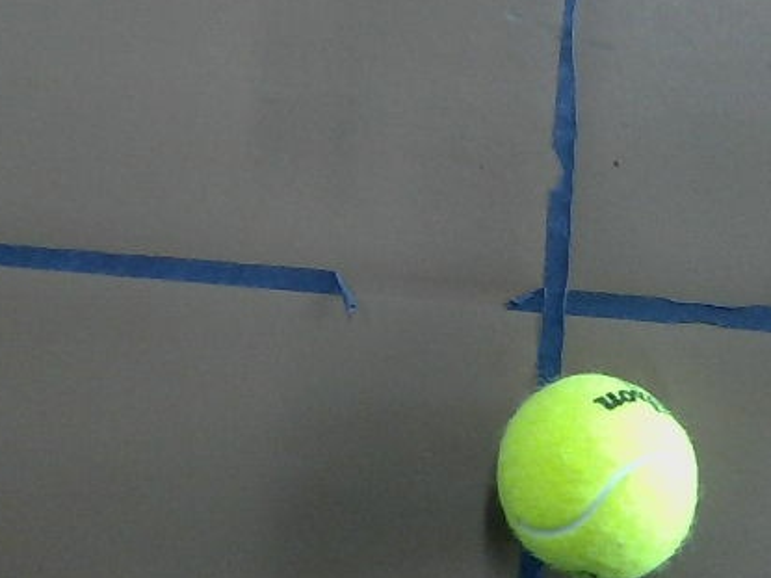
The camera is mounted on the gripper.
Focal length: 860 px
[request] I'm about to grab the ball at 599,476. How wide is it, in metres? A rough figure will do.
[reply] 0.07 metres
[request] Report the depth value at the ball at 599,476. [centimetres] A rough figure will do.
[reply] 27 centimetres
